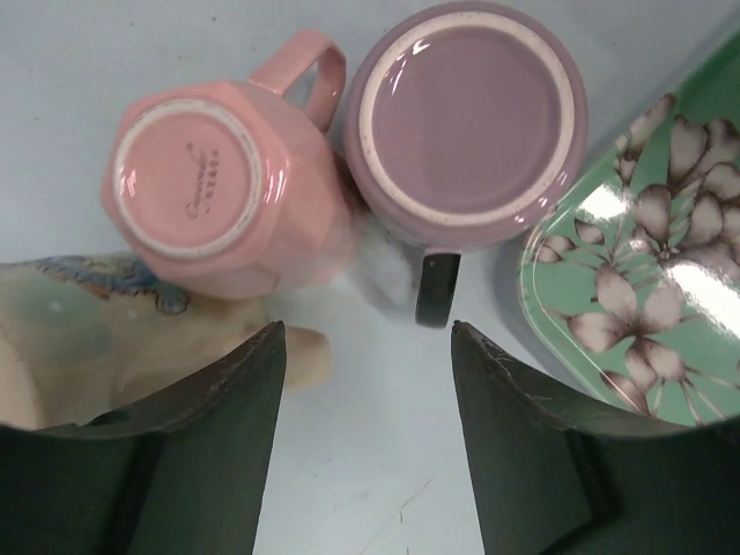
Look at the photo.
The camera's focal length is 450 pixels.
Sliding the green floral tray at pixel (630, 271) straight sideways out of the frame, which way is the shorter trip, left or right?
Right.
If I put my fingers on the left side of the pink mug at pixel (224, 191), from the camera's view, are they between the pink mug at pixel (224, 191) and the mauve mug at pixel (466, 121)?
No.
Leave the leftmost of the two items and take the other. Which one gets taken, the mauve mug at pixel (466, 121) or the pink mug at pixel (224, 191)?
The mauve mug.
